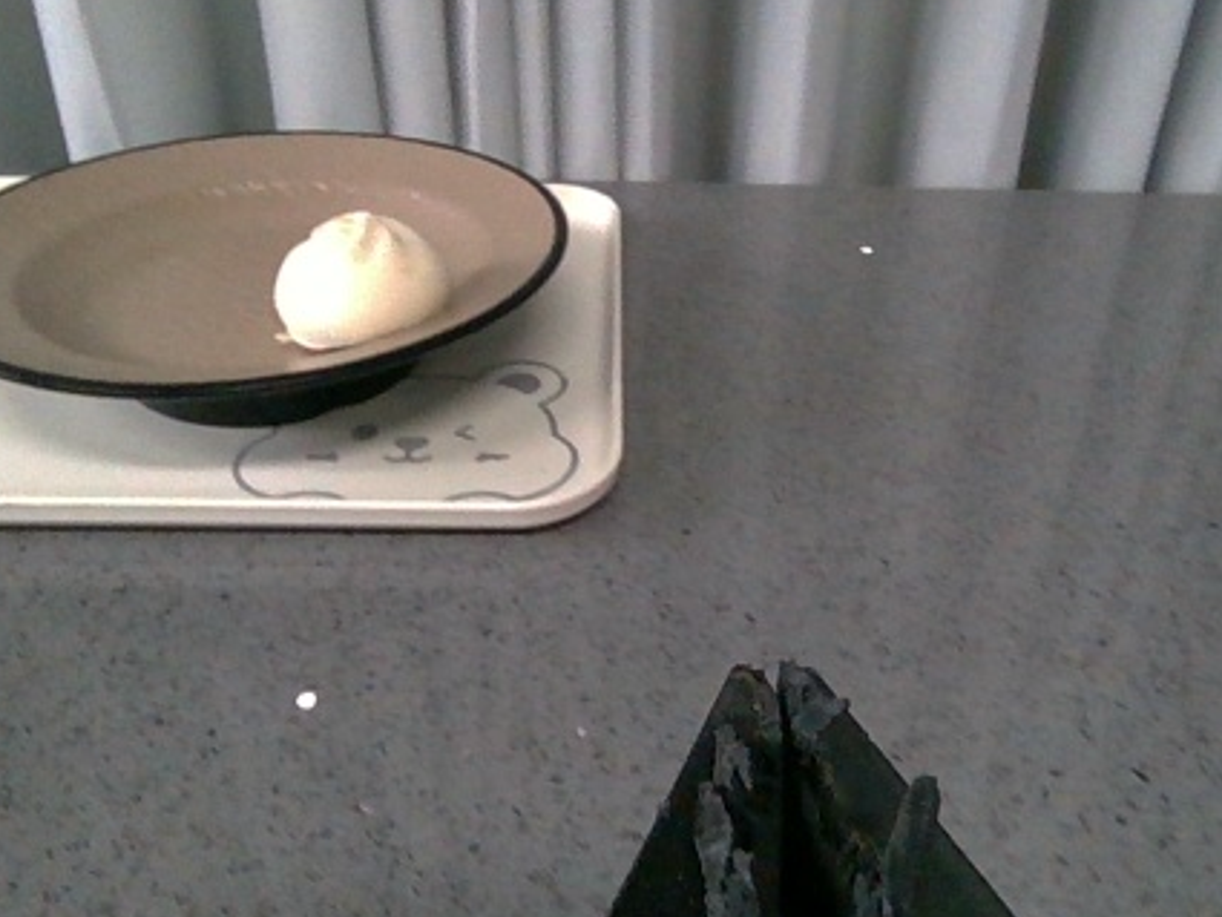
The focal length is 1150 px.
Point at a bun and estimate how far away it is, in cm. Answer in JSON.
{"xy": [363, 277], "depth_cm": 37.7}
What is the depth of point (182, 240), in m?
0.47
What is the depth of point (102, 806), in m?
0.27
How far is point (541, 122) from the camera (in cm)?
61.8
